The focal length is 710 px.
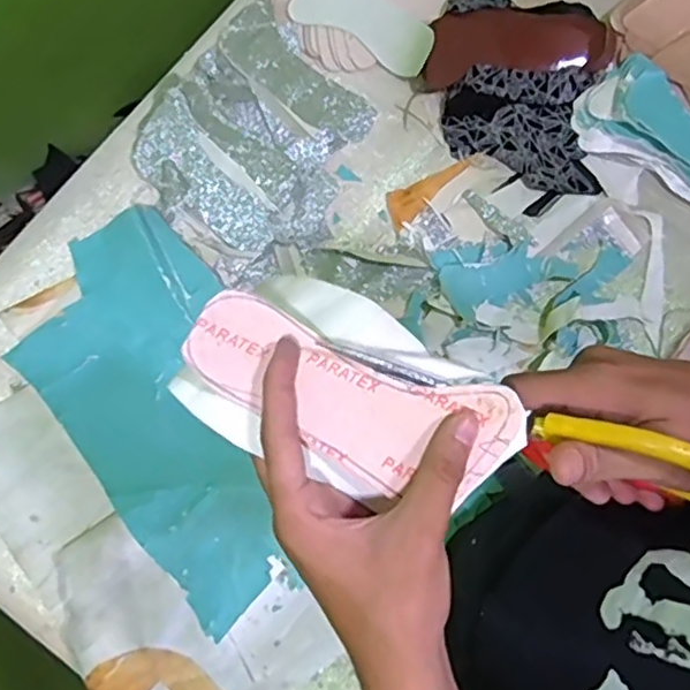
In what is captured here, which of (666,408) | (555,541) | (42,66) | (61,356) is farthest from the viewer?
(42,66)

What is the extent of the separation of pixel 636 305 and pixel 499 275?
147 millimetres

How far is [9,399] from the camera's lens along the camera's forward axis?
2.353 ft

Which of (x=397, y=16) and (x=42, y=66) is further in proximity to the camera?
(x=42, y=66)

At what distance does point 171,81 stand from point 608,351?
58.0 cm

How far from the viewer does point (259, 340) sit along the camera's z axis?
0.355 meters

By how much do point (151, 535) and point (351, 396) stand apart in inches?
15.33

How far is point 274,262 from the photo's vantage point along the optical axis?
722 millimetres

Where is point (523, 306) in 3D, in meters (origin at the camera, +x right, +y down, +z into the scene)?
(0.183, -0.040, 0.709)

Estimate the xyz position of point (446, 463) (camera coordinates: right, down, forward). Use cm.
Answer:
(4.7, 5.4, 32.3)

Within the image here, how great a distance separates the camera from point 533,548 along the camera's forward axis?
40.5cm

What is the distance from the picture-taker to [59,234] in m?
0.739

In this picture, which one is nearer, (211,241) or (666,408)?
(666,408)

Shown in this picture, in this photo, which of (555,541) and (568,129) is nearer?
(555,541)

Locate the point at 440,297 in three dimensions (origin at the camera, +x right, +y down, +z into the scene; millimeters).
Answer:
(96, -48, 695)

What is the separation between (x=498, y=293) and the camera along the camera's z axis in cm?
70.4

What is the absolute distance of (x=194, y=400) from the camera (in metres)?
0.360

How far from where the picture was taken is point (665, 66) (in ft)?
2.422

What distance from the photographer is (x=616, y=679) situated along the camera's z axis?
30.5 cm

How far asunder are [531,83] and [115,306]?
0.484 meters

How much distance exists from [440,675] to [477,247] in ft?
1.549

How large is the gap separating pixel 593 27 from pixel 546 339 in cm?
33.9

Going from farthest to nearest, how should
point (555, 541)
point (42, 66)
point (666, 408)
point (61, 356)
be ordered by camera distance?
point (42, 66), point (61, 356), point (555, 541), point (666, 408)
